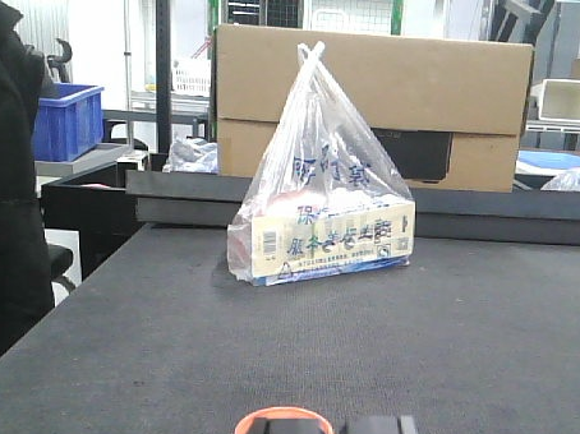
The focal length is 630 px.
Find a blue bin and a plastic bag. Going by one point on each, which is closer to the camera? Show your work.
Blue bin: pixel (65, 124), depth ≈ 139.2 cm
Plastic bag: pixel (321, 206), depth ≈ 71.3 cm
Depths: 71.3 < 139.2
Answer: plastic bag
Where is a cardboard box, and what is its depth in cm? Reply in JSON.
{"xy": [374, 77], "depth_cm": 88.4}
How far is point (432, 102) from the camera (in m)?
0.903
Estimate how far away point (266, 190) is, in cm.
67.9
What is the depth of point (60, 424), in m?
0.423
